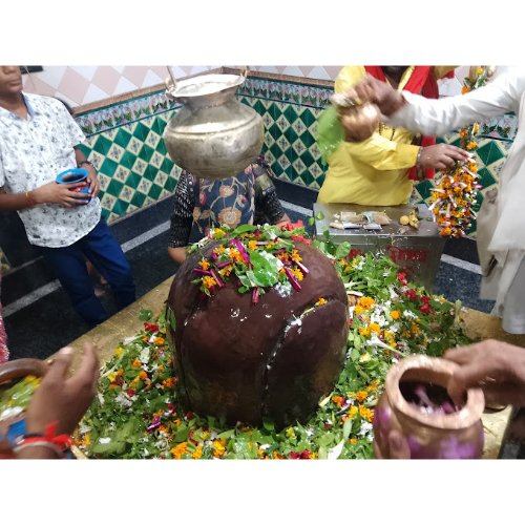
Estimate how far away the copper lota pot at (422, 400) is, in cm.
95.2
